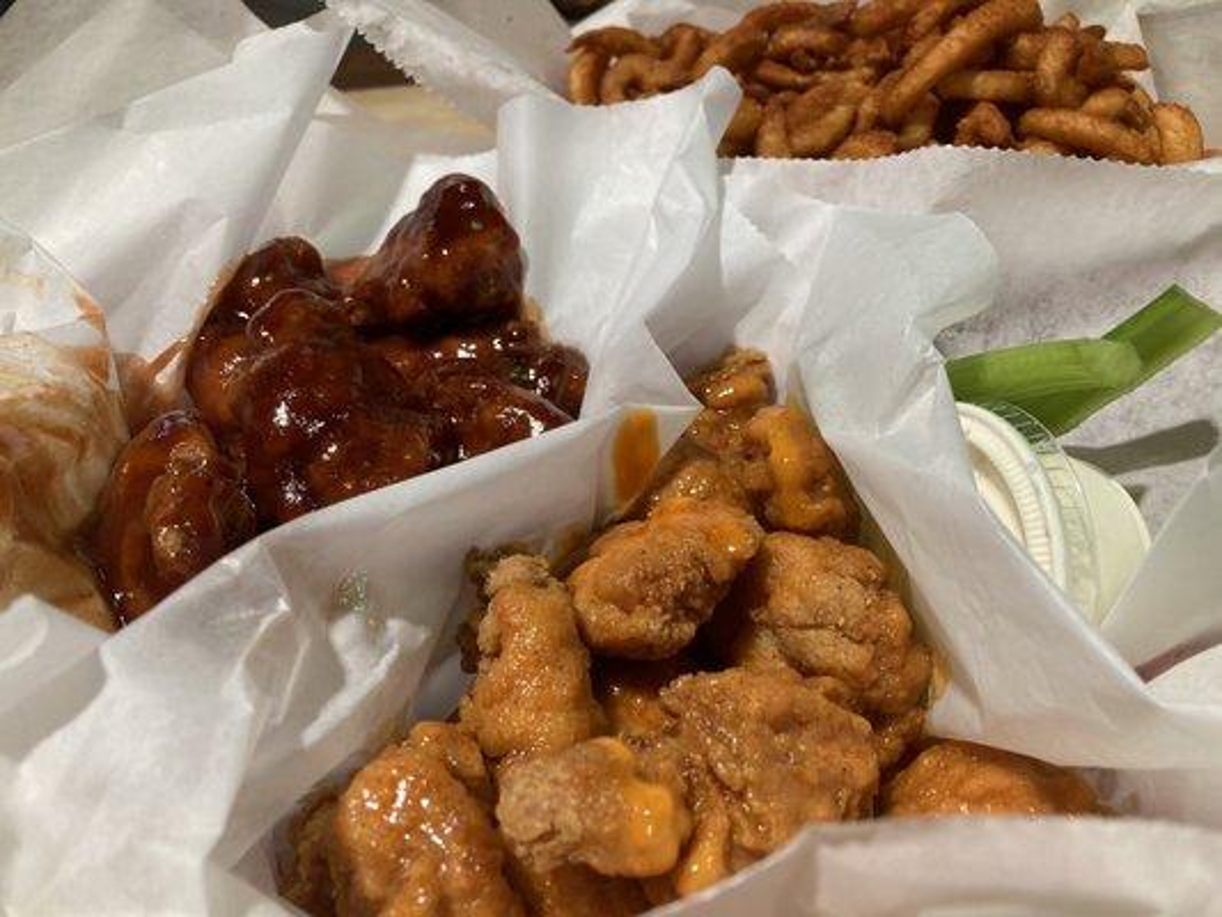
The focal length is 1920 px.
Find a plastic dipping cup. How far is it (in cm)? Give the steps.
Pixel: (1055, 505)
Edge pixels: (968, 404), (1124, 585)
Size in pixels = √((1124 − 968)² + (585 − 404)²) = 239 px
Actual size ≈ 6.2 cm
Distance = focal length × actual size ÷ size in pixels = 1920 × 6.2 ÷ 239 = 49.8 cm
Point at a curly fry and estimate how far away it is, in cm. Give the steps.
Pixel: (1087, 134)
Edge pixels: (1021, 118), (1154, 152)
Size in pixels = √((1154 − 1021)² + (152 − 118)²) = 137 px
Actual size ≈ 4.4 cm
Distance = focal length × actual size ÷ size in pixels = 1920 × 4.4 ÷ 137 = 61.7 cm
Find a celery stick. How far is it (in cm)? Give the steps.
Pixel: (1087, 363)
Edge pixels: (957, 397), (1220, 322)
Size in pixels = √((1220 − 957)² + (397 − 322)²) = 273 px
Actual size ≈ 7.7 cm
Distance = focal length × actual size ÷ size in pixels = 1920 × 7.7 ÷ 273 = 54.2 cm
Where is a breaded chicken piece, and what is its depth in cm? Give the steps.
Pixel: (984, 785)
Edge pixels: (893, 780), (1092, 789)
Size in pixels = √((1092 − 893)² + (789 − 780)²) = 199 px
Actual size ≈ 4.7 cm
Distance = focal length × actual size ÷ size in pixels = 1920 × 4.7 ÷ 199 = 45.3 cm
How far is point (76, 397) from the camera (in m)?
0.489
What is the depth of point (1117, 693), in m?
0.425
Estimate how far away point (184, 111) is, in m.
0.565
